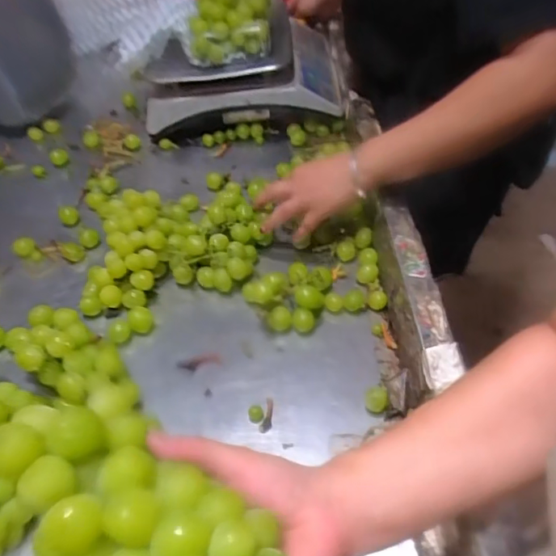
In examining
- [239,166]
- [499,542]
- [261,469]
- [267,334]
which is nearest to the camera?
[261,469]

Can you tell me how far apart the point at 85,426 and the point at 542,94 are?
518 mm

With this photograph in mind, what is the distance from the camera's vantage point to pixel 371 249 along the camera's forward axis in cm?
65.8

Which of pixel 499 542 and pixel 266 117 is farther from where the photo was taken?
pixel 266 117

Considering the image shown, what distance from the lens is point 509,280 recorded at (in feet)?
5.657

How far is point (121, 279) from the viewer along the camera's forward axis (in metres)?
0.609

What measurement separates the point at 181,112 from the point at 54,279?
0.333 m

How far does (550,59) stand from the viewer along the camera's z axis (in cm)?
50.3

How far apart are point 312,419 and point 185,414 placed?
5.10 inches

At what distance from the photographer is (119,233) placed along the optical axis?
0.626m

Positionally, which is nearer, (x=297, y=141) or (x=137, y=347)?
(x=137, y=347)

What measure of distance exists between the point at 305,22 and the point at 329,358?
0.757 metres

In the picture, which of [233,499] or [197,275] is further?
[197,275]

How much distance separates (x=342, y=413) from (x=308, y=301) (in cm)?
13.3

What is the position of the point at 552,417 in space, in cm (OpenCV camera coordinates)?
(16.4, 8.4, 30.3)

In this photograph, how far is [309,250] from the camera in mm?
693

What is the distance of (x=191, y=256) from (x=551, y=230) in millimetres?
1584

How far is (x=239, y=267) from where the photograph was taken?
2.069ft

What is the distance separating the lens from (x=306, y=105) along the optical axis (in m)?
0.848

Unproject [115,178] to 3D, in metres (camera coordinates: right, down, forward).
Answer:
(-0.240, -0.148, 0.799)

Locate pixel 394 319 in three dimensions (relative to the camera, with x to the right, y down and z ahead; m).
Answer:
(0.131, 0.047, 0.578)

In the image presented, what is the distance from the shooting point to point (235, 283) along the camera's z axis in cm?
65.8

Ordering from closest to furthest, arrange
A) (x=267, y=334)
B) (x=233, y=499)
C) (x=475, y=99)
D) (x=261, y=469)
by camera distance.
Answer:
(x=233, y=499), (x=261, y=469), (x=475, y=99), (x=267, y=334)
